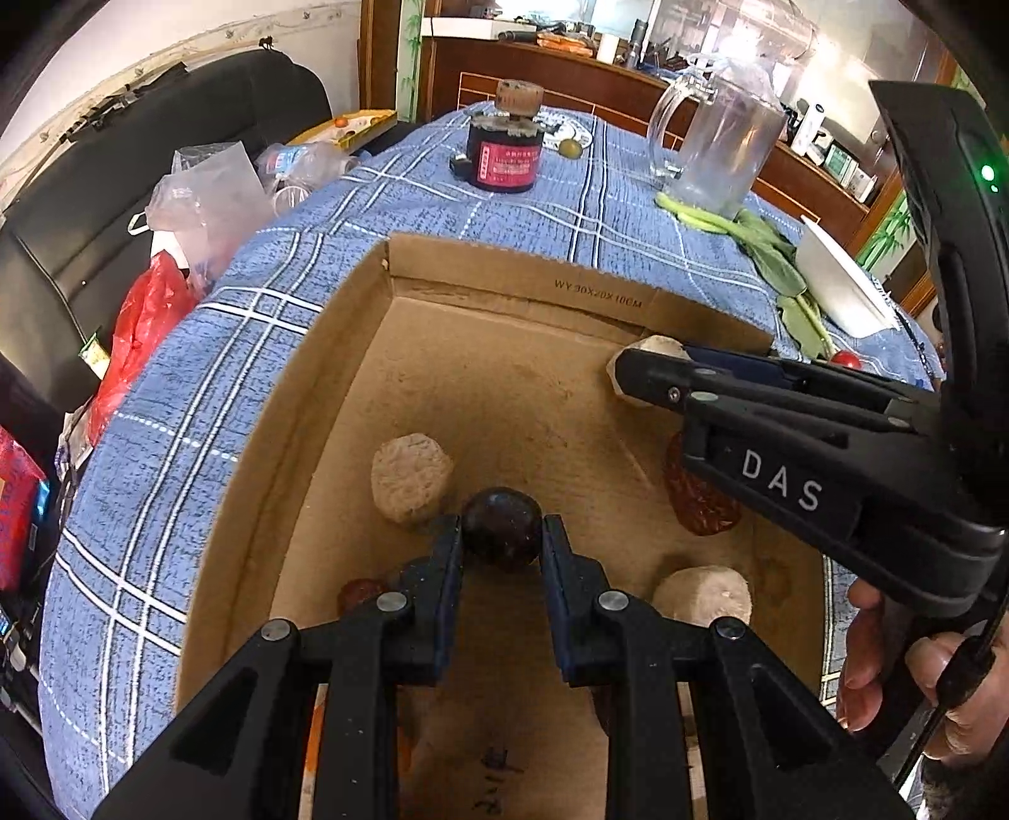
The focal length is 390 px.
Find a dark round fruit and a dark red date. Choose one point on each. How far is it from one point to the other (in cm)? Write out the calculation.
Dark round fruit: at (502, 529), depth ~ 11.1 cm
Dark red date: at (700, 511), depth ~ 13.0 cm
Gap in the image plane ~ 7.4 cm
Depth gap = 13.0 - 11.1 = 1.9 cm
Straight-line distance = sqrt(gap in the image plane**2 + depth gap**2) = sqrt(7.4**2 + 1.9**2) = 7.6 cm
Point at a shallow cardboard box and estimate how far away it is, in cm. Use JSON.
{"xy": [517, 287], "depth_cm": 16.9}
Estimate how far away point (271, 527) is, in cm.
11.1
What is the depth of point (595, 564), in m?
0.088
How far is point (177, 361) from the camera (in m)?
0.143
